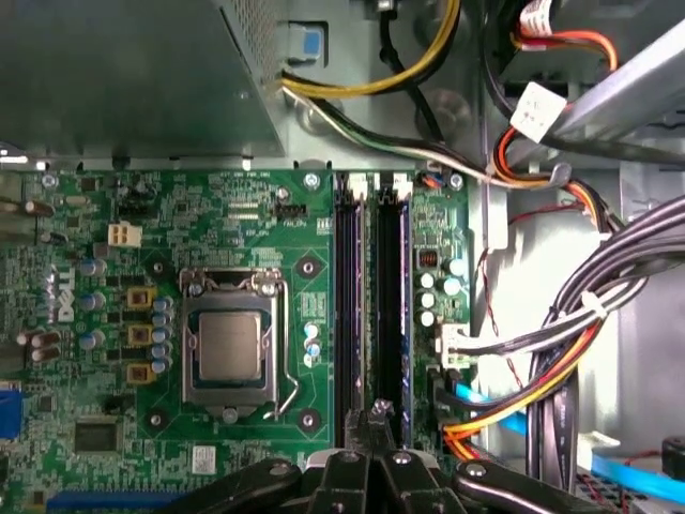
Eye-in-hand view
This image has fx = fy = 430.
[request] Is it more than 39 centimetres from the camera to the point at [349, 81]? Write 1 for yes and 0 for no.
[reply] 0
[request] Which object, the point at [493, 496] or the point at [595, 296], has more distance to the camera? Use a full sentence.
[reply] Of the two, the point at [493, 496] and the point at [595, 296], the farther is the point at [595, 296].
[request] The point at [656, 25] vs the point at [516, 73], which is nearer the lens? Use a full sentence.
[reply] Of the point at [656, 25] and the point at [516, 73], the lower depth value goes to the point at [656, 25].
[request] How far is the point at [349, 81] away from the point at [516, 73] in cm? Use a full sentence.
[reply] Between the point at [349, 81] and the point at [516, 73], the distance is 8.5 centimetres.
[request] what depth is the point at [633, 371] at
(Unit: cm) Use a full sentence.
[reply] The scene depth at the point at [633, 371] is 22.7 centimetres.
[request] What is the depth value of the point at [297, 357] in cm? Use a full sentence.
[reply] The camera sees the point at [297, 357] at a depth of 21.0 centimetres.
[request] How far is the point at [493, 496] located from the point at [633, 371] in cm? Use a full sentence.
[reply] The direct distance between the point at [493, 496] and the point at [633, 371] works out to 18.5 centimetres.
